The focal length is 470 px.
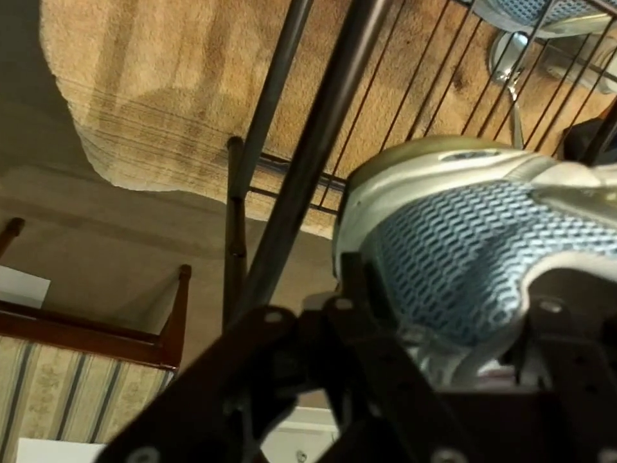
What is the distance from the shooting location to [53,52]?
44.3 centimetres

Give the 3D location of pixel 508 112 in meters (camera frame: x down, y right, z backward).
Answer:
(-0.130, 0.219, -0.507)

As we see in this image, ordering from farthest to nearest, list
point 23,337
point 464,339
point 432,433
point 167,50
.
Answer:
point 23,337 > point 167,50 > point 464,339 > point 432,433

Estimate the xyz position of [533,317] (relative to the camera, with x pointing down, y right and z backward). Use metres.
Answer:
(0.022, 0.057, -0.118)

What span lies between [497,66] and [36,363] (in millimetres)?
1034

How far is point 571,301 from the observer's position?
5.48 inches

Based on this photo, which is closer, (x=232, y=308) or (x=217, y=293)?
(x=232, y=308)

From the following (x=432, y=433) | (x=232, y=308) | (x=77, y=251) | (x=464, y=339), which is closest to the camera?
(x=432, y=433)

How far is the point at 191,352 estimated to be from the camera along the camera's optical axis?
162.2 centimetres

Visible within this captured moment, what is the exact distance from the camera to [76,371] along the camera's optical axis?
1.039 metres

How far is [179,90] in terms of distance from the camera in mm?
471

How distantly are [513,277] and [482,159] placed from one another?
2.20 inches

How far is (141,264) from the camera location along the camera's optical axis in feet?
4.721

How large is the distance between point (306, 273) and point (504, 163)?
4.493 ft

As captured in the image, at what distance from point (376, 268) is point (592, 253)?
64 mm

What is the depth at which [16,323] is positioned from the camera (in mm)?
1020

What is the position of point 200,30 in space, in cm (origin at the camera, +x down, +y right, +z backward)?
(-18.9, -10.1, -45.0)

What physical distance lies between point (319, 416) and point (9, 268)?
45.54 inches

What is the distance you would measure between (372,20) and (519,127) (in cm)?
40.9

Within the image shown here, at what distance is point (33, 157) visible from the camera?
1251mm

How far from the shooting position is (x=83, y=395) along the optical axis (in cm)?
107.2

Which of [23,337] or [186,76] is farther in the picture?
[23,337]

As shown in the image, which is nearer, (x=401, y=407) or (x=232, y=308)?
(x=401, y=407)
